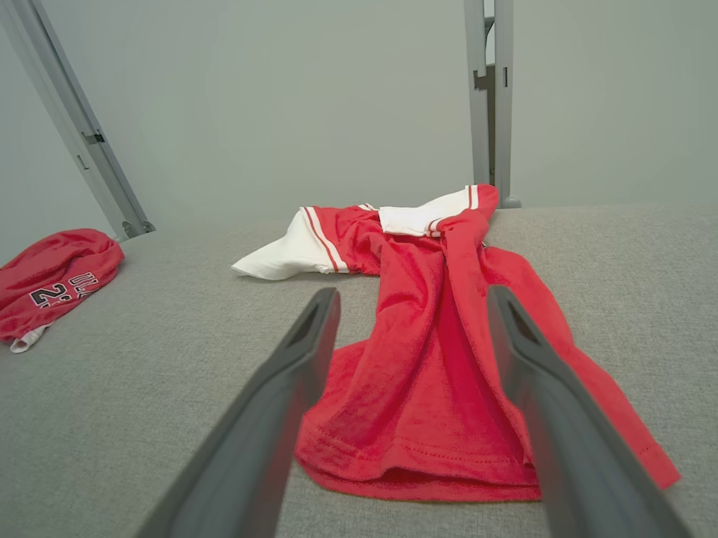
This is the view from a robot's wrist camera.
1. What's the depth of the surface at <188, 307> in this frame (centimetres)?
The surface at <188, 307> sits about 38.3 centimetres away.
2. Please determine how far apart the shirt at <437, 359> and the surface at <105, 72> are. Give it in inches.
Roughly 43.5 inches in a straight line.
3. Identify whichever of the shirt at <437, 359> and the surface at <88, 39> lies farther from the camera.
The surface at <88, 39> is more distant.
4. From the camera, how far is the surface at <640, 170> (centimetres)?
Roughly 66.8 centimetres.
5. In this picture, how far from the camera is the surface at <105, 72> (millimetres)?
It's 938 millimetres away.
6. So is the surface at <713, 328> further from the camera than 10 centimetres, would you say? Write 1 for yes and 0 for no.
1
